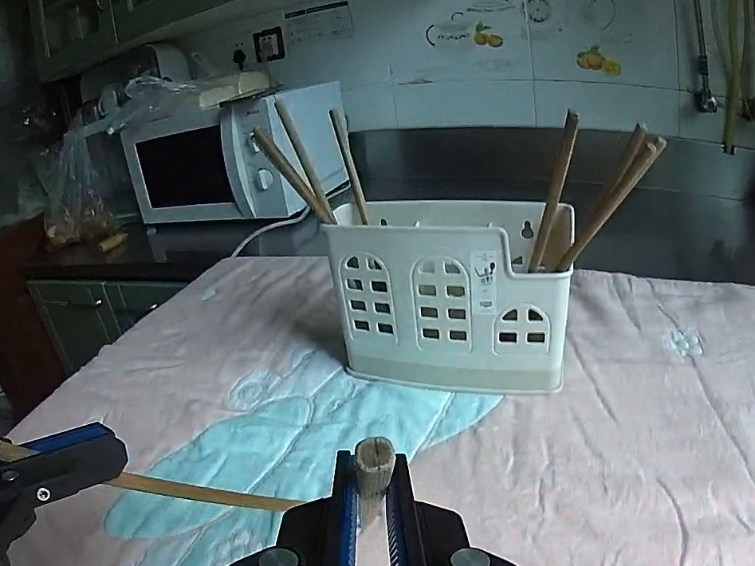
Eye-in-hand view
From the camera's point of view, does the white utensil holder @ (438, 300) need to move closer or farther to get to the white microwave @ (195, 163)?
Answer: farther
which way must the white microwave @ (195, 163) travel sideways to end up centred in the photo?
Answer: right
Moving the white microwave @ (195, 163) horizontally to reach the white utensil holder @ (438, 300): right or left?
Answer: right
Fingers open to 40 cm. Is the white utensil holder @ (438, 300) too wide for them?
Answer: Nope.
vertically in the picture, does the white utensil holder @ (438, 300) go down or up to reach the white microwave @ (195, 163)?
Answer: up
